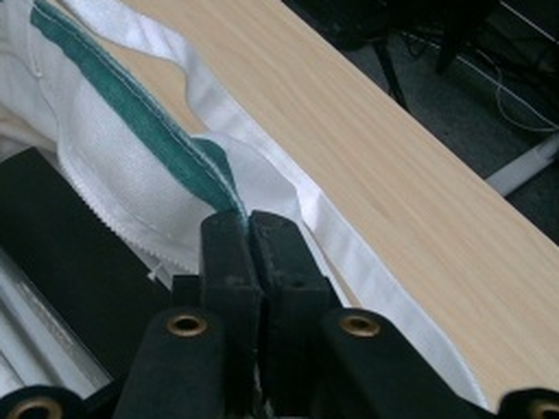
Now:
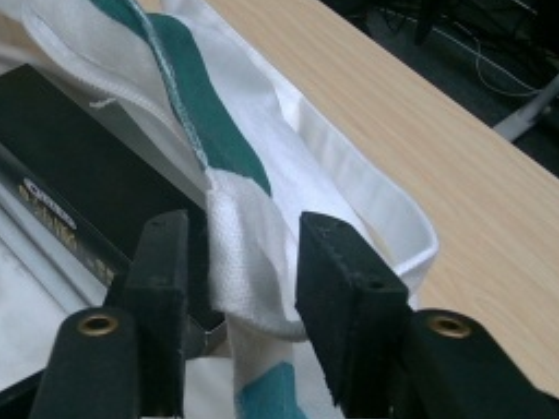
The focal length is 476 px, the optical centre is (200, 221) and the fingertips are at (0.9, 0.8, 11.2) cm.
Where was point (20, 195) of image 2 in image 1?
[20, 292]
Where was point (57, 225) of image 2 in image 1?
[56, 332]
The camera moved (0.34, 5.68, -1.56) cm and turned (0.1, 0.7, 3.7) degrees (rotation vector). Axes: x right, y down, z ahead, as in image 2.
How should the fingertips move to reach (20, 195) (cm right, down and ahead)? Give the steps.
In image 1: (20, 292)
Lens distortion: small
With the camera's turn undone = (20, 292) rotated by (-0.1, -0.7, -3.7) degrees = (18, 305)
Disparity in y = 305 - 195 = 110 px
Pixels from centre = 305 - 221 = 84 px
Depth = (focal length * move down - pixels from centre * move ahead) / disparity = (476 * 5.68 - 84 * (-1.56)) / 110 = (2703.68 - (-131.04)) / 110 = 2834.72 / 110 = 25.8 cm
Right of the camera = (x - centre x) * depth / focal length = (20 - 200) * 25.8 / 476 = -9.8 cm
Down from the camera = (y - centre y) * depth / focal length = (195 - 221) * 25.8 / 476 = -1.4 cm
Offset = (right, down, depth) - fingertips = (-9.8, -1.4, 25.8) - (0.9, 0.8, 11.2) = (-10.7, -2.2, 14.6) cm
Between the fingers? no
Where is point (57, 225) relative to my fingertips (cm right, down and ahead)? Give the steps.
In image 1: (56, 332)
Lens distortion: small
With the camera's turn undone = (56, 332) rotated by (-0.1, -0.7, -3.7) degrees = (57, 343)
Disparity in y = 343 - 225 = 118 px
Pixels from centre = 343 - 221 = 122 px
Depth = (focal length * move down - pixels from centre * move ahead) / disparity = (476 * 5.68 - 122 * (-1.56)) / 118 = (2703.68 - (-190.32)) / 118 = 2894 / 118 = 24.5 cm
Right of the camera = (x - centre x) * depth / focal length = (57 - 200) * 24.5 / 476 = -7.4 cm
Down from the camera = (y - centre y) * depth / focal length = (225 - 221) * 24.5 / 476 = 0.2 cm
Offset = (right, down, depth) - fingertips = (-7.4, 0.2, 24.5) - (0.9, 0.8, 11.2) = (-8.3, -0.6, 13.3) cm
Between the fingers? no
